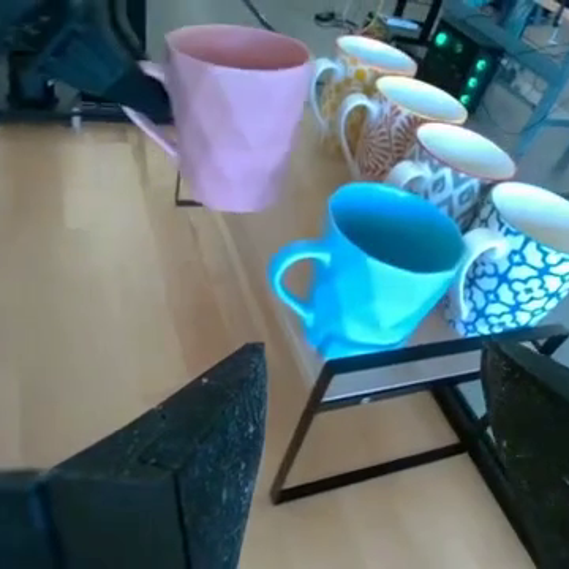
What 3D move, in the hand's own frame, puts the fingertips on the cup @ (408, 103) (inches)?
2.7 in right / 1.8 in up / 14.5 in forward
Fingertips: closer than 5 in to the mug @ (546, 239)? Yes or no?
no
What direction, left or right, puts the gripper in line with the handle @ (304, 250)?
left
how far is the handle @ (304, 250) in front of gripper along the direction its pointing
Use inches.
~7.2 in
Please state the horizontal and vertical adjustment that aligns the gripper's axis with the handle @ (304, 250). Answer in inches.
0.7 in left / 1.1 in down
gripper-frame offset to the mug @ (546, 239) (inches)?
5.4 in right / 1.3 in down / 8.7 in forward
